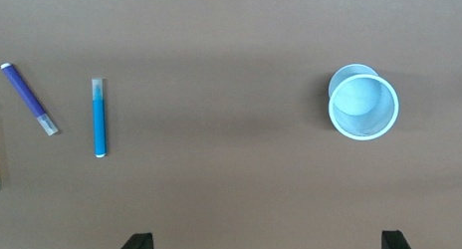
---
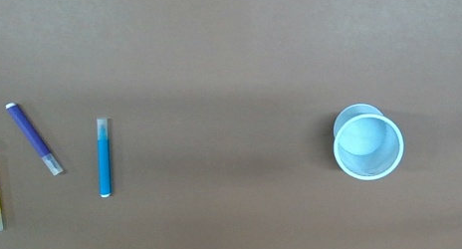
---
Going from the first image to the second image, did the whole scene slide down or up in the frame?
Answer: down
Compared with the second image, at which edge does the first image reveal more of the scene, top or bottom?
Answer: bottom
